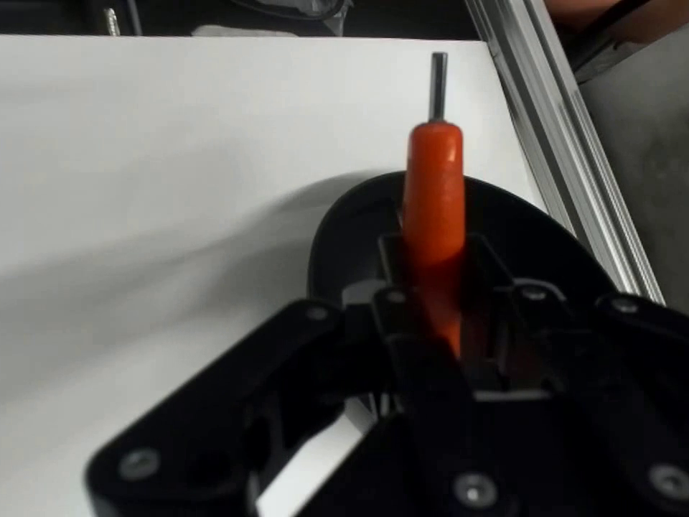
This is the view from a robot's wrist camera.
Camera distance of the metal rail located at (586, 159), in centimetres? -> approx. 43.9 cm
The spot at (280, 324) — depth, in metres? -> approx. 0.117 m
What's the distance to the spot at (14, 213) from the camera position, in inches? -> approx. 9.7 in
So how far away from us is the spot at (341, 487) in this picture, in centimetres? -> approx. 7.7 cm
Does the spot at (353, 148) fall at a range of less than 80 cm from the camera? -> yep
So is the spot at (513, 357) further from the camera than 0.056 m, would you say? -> yep
